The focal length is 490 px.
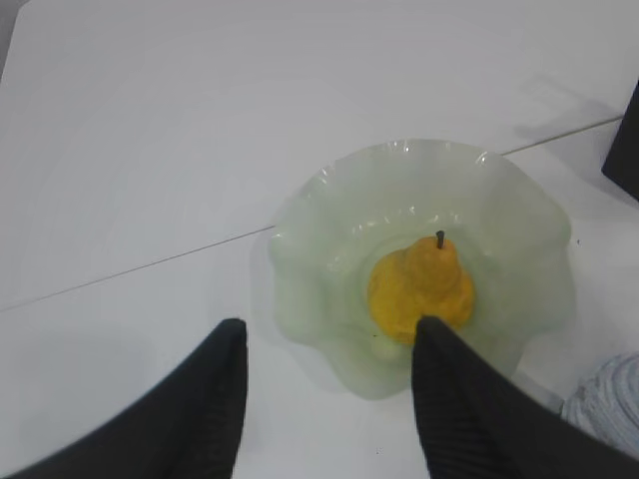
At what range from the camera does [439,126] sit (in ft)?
1.66

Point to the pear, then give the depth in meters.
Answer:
(421,291), 0.326 meters

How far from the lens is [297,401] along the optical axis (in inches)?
14.46

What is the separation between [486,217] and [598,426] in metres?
0.21

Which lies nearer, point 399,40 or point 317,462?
point 317,462

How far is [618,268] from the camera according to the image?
15.03 inches

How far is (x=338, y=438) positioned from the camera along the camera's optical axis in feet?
1.14

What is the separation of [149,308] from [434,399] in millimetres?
387

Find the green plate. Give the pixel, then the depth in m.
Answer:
(319,225), 0.416 m

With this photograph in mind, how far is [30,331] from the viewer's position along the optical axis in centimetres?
45.2

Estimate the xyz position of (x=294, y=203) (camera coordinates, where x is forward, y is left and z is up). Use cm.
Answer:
(40.9, 2.1, 1.7)

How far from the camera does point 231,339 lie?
10.4 centimetres

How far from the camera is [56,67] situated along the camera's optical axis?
28.20 inches

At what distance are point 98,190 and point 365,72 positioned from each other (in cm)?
33.2

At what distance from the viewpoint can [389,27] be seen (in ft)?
2.03

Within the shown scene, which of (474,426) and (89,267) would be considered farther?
(89,267)

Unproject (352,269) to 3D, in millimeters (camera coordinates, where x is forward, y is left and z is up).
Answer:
(421, -29, -40)

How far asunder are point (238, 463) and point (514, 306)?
0.742 ft

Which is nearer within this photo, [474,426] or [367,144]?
[474,426]
